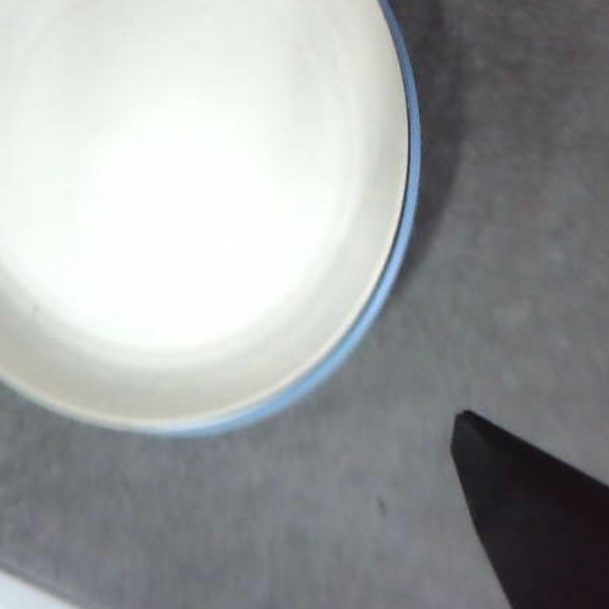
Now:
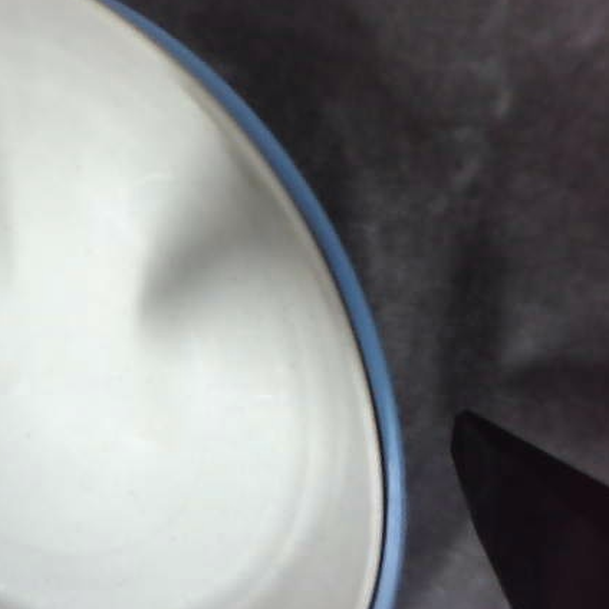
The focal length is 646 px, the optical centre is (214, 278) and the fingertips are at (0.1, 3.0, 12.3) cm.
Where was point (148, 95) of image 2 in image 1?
out of view
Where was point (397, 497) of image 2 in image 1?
[417, 149]
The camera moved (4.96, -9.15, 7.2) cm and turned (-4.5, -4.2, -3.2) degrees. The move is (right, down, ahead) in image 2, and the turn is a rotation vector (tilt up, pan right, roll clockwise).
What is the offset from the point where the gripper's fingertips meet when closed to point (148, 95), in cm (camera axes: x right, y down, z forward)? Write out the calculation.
Same point in image 1: out of view, so can't triangulate
Depth: about 12.9 cm
Right of the camera = (x - centre x) * depth / focal length = (148 - 214) * 12.9 / 646 = -1.3 cm
Down from the camera = (y - centre y) * depth / focal length = (95 - 278) * 12.9 / 646 = -3.7 cm
From the fingertips = (right, down, depth) - fingertips = (-1.3, -3.7, 12.9) - (0.1, 3.0, 12.3) = (-1.4, -6.7, 0.6) cm
Between the fingers? no
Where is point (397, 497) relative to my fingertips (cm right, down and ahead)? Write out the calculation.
Same point in image 1: (417, 149)
Lens distortion: small
Corrected for the turn = (417, 149) rotated by (4.5, 4.2, 3.2) degrees = (483, 105)
Shift in y = 105 - 497 = -392 px
Pixels from centre = 105 - 278 = -173 px
Depth = (focal length * move down - pixels from centre * move ahead) / shift = (646 * (-9.15) - (-173) * 7.2) / (-392) = (-5910.9 - (-1245.6)) / (-392) = -4665.3 / (-392) = 11.9 cm
Right of the camera = (x - centre x) * depth / focal length = (397 - 214) * 11.9 / 646 = 3.4 cm
Down from the camera = (y - centre y) * depth / focal length = (497 - 278) * 11.9 / 646 = 4.0 cm
From the fingertips = (right, down, depth) - fingertips = (3.4, 4.0, 11.9) - (0.1, 3.0, 12.3) = (3.3, 1.0, -0.4) cm
Between the fingers? maybe
